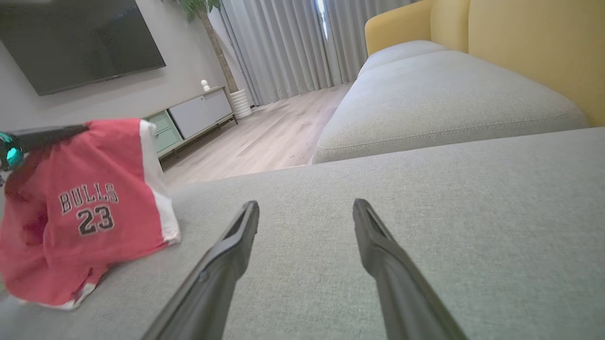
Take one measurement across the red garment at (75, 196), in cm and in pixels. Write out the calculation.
Actual size ~ 17.1 cm
Edge pixels: (49, 147), (111, 264)
Apparent size = sqrt((111 - 49)**2 + (264 - 147)**2) = 132 px
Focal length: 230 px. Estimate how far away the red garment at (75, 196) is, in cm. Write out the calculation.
Depth = focal length * actual size / apparent size = 230 * 17.1 / 132 = 29.8 cm
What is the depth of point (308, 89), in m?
3.550
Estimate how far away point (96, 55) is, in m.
1.854
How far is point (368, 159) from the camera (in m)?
0.371
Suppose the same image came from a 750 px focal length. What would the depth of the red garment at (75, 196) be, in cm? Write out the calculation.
Depth = focal length * actual size / apparent size = 750 * 17.1 / 132 = 97.2 cm
